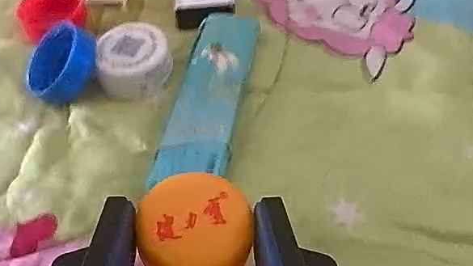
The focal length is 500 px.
<question>In an unaltered print of this photo, which half, left or right, should you tell a friend to check for the white cap near column 133, row 59?</question>
<answer>left</answer>
<question>If this photo were rotated 360 degrees, which side would the white cap near column 133, row 59 be on, left or right?</question>
<answer>left</answer>
<question>Suppose you tipped the photo onto its side so its top edge faced right. Which of the orange cap near column 196, row 220 or the white cap near column 133, row 59 would sit nearer the left edge?</question>
<answer>the orange cap</answer>
